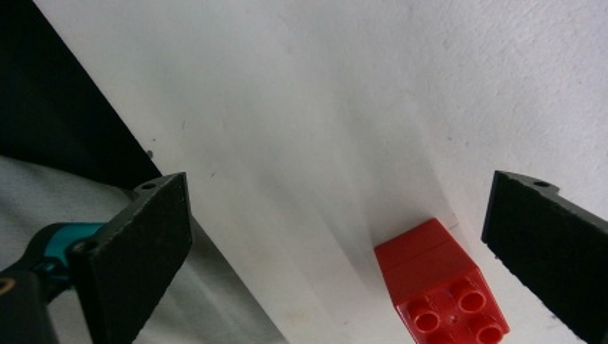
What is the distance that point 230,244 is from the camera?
0.456 feet

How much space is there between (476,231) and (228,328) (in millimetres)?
200

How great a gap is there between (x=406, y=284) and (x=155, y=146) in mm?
111

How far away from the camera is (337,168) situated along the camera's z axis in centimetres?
13.0

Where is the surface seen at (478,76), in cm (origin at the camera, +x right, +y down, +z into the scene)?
(6.8, -3.7, 12.1)

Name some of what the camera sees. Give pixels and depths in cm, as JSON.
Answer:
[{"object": "small red brick", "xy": [440, 285], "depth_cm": 10.3}]

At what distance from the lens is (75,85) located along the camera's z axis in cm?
23.0

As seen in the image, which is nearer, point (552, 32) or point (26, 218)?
point (552, 32)

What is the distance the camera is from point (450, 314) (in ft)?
0.345

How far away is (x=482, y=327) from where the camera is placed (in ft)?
0.339

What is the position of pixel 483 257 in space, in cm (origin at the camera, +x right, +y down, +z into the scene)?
(8.3, 4.0, 14.3)

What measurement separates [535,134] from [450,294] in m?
0.077

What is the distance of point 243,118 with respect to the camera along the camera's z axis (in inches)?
4.88

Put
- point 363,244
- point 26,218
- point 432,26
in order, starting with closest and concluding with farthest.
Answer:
1. point 432,26
2. point 363,244
3. point 26,218

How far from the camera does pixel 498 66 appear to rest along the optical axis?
0.120 metres

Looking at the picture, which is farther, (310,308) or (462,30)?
(310,308)

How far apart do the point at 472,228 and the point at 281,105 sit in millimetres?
100

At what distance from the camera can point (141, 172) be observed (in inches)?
10.18
